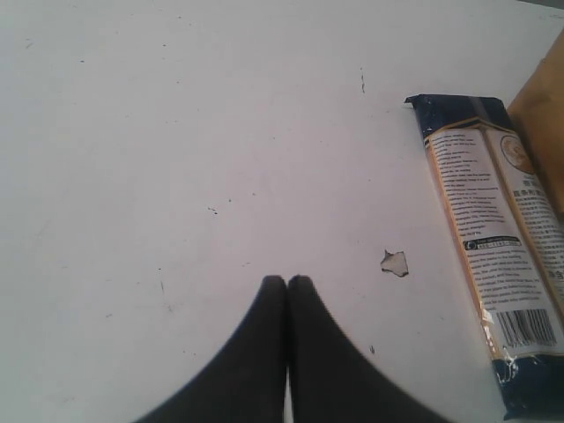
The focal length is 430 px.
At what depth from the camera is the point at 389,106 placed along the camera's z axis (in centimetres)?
42.3

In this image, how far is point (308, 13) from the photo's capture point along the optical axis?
505 mm

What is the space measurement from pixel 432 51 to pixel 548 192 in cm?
21.1

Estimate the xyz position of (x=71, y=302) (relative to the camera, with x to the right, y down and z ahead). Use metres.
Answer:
(-0.126, 0.067, 0.264)

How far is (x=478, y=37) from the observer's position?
52.0 centimetres

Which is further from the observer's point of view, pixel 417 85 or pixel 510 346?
pixel 417 85

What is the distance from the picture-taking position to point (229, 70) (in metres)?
0.425

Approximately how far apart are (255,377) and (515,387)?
0.804 feet

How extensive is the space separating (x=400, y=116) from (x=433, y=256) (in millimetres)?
151

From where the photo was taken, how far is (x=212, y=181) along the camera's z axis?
337mm

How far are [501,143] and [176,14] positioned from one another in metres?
0.348

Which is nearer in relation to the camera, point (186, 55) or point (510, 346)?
point (510, 346)

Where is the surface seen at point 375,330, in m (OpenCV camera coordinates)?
(0.061, 0.089, 0.280)

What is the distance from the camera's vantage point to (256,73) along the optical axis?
427 mm

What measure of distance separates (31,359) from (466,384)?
0.253 m

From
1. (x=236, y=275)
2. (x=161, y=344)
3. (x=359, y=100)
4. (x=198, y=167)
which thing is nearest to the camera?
(x=161, y=344)

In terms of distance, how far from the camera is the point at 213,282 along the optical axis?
28.5cm

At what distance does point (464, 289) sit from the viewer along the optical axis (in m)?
0.308

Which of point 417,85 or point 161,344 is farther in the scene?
point 417,85

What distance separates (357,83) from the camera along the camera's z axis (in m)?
0.439

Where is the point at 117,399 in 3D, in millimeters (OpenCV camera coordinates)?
(-88, 112, 236)

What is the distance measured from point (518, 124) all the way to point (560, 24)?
0.893 feet

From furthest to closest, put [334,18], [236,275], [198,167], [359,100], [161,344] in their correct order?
[334,18] > [359,100] > [198,167] > [236,275] > [161,344]
